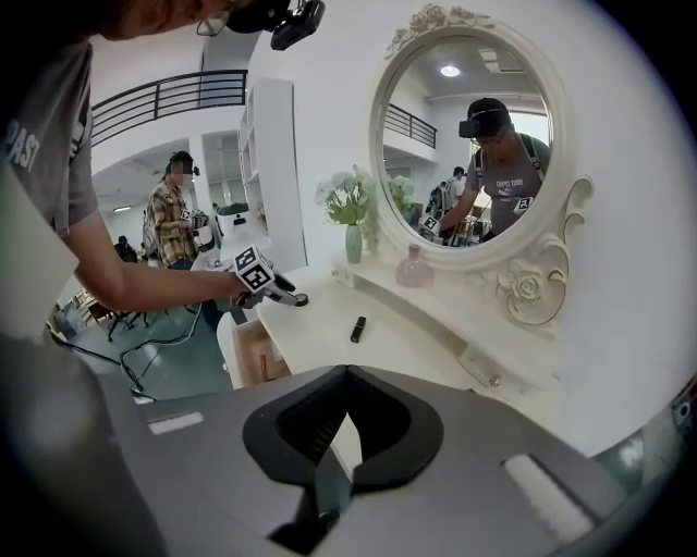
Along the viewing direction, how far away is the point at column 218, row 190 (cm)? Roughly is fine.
291
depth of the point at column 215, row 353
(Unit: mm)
1134
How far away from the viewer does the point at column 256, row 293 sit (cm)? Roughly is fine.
39
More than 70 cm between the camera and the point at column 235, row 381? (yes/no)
No
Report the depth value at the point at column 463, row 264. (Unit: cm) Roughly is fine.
35
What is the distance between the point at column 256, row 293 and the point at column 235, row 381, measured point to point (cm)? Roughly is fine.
24
